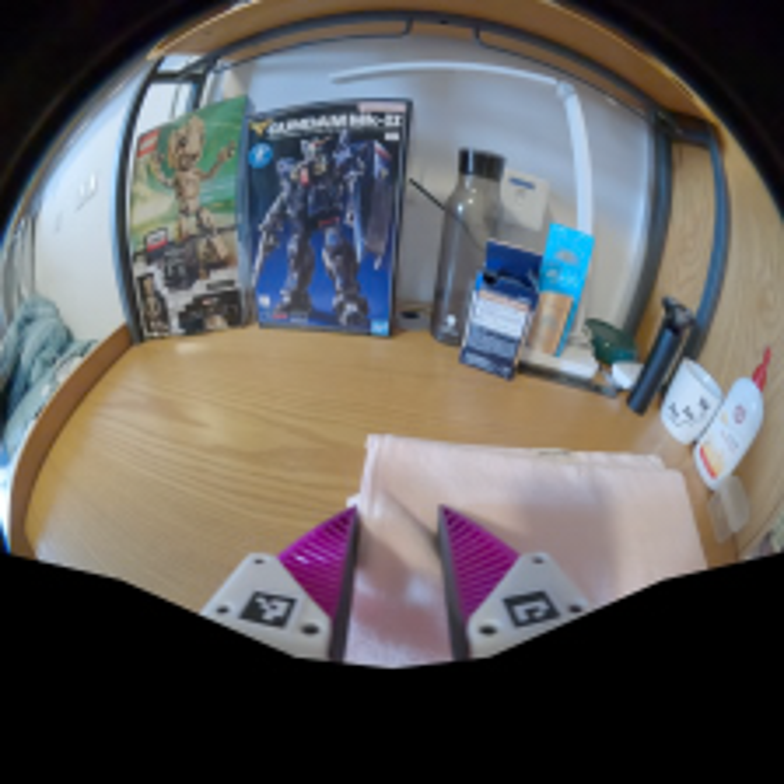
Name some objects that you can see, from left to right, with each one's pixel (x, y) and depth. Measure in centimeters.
blue Gundam model box: [327, 183]; 27.1 cm
gray transparent water bottle: [474, 208]; 29.4 cm
dark blue small box: [505, 302]; 29.7 cm
light blue box: [568, 253]; 28.0 cm
pink folded cloth: [617, 526]; 18.8 cm

